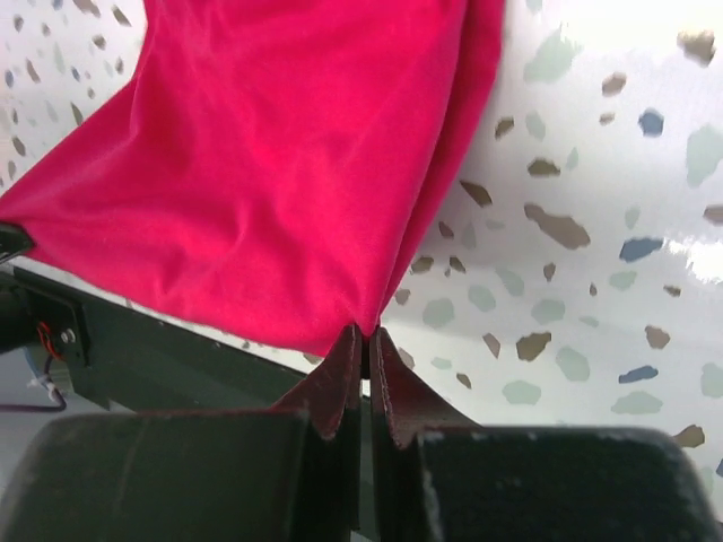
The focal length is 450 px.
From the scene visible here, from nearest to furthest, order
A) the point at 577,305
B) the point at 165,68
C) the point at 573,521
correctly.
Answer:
1. the point at 573,521
2. the point at 577,305
3. the point at 165,68

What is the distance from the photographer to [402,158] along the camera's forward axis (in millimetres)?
181

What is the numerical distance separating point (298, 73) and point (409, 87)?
71 millimetres

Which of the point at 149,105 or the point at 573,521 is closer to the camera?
the point at 573,521

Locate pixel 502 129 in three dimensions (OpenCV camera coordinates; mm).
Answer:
(58, -66, 195)

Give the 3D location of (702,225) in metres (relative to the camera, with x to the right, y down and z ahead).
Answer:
(0.128, -0.020, 0.170)

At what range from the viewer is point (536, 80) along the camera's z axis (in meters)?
0.18

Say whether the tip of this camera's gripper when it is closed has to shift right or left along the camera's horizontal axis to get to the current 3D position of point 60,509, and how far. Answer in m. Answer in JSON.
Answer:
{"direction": "left", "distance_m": 0.019}

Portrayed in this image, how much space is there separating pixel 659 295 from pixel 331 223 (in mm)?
143

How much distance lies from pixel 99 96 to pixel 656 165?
35.7 centimetres

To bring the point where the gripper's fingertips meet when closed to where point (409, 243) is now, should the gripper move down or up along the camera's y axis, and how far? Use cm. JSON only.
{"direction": "up", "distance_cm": 3.3}

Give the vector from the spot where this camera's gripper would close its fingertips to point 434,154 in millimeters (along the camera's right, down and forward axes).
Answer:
(30, -73, 48)

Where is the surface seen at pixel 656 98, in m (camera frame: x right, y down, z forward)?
(0.108, -0.067, 0.165)

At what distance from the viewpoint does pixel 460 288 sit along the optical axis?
22.8 cm

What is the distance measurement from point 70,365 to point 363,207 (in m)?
0.44

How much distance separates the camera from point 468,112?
194 mm

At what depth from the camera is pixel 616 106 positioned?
17.2 centimetres

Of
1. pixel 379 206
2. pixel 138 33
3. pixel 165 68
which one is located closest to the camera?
pixel 379 206

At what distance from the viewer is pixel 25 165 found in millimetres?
405

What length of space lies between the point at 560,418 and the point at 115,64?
0.36 m

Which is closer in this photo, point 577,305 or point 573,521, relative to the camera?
point 573,521

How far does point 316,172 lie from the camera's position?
0.21 m

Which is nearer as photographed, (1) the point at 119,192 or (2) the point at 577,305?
(2) the point at 577,305

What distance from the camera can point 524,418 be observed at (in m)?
0.23

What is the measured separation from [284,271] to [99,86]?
9.33 inches

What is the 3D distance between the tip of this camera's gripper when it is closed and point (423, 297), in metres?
0.10

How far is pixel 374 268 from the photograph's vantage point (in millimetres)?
166
